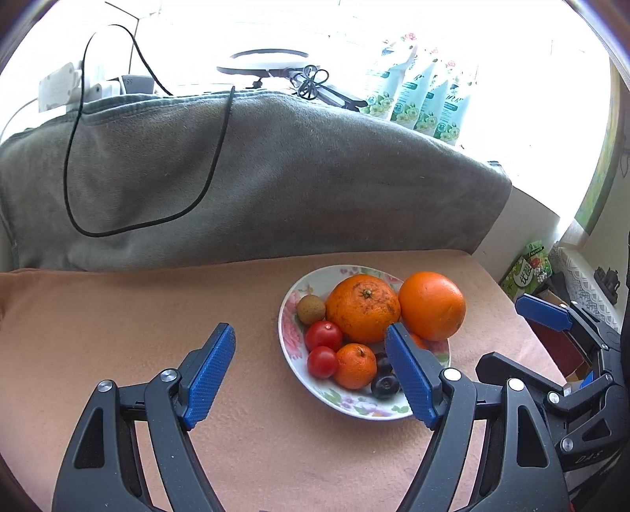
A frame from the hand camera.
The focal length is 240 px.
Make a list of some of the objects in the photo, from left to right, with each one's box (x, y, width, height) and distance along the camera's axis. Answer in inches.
1. grey blanket: [0, 90, 511, 181], 8.4 in
2. floral plate: [278, 265, 172, 156], 6.5 in
3. brown longan fruit: [296, 295, 30, 30], 8.3 in
4. red cherry tomato: [305, 320, 38, 32], 7.7 in
5. red cherry tomato: [307, 346, 32, 33], 6.8 in
6. orange fruit: [326, 274, 74, 69], 8.0 in
7. orange fruit: [333, 343, 44, 47], 6.9 in
8. white green plastic pouch: [359, 36, 58, 83], 12.8 in
9. dark blueberry: [371, 374, 29, 25], 6.7 in
10. dark blueberry: [375, 352, 18, 23], 7.8 in
11. white green plastic pouch: [391, 56, 47, 73], 14.0 in
12. orange fruit: [398, 272, 68, 69], 7.6 in
13. white green plastic pouch: [413, 77, 38, 59], 15.1 in
14. white green plastic pouch: [434, 82, 40, 63], 14.8 in

